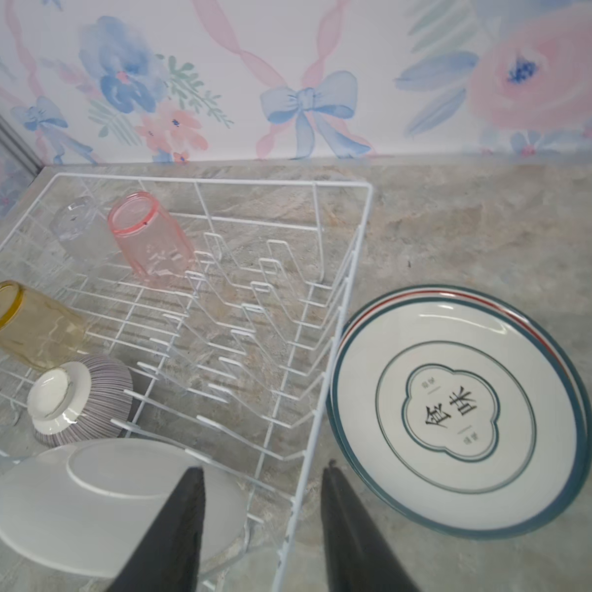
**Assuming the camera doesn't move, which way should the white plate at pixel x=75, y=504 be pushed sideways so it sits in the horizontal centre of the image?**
Right.

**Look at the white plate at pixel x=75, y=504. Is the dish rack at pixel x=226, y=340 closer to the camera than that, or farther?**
Farther.

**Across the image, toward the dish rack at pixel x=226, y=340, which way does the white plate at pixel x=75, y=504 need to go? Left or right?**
Right.

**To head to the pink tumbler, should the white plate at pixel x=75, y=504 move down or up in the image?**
Up.

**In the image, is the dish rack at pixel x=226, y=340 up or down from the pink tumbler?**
Down.

